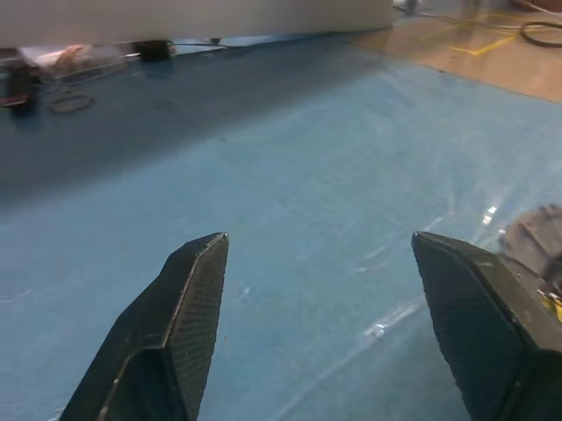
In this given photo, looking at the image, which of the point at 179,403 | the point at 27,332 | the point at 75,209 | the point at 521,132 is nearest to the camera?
the point at 179,403

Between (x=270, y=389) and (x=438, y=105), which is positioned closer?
(x=270, y=389)

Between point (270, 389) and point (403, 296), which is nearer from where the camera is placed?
point (270, 389)

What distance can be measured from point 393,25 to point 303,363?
735 millimetres

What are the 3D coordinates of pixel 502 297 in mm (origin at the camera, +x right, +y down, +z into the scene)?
(43, 16, 66)

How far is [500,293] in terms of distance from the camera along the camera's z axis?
0.07 m

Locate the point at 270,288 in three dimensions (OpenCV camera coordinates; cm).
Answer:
(-0.8, 4.4, 20.9)

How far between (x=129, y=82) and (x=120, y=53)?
75 millimetres

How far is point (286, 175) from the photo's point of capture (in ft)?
0.98

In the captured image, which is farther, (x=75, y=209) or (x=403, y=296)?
(x=75, y=209)

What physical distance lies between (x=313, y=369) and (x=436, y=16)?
84.5 cm

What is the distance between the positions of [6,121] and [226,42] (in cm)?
34.7

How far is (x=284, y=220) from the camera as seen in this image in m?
0.26

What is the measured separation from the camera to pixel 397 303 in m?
0.20

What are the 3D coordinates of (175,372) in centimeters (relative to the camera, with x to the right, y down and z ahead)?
(-2.0, 2.9, 6.4)

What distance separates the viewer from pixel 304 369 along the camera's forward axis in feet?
0.56

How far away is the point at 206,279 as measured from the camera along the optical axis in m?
0.09

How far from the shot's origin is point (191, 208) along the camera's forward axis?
0.886 feet

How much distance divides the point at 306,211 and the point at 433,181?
0.11 meters

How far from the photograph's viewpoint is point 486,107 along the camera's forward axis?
0.40 metres

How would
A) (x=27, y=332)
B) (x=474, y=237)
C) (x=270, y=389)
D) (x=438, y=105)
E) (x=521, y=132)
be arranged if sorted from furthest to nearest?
(x=438, y=105) > (x=521, y=132) > (x=474, y=237) > (x=27, y=332) > (x=270, y=389)

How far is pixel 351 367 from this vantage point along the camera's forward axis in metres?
0.17

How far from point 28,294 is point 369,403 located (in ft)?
0.69
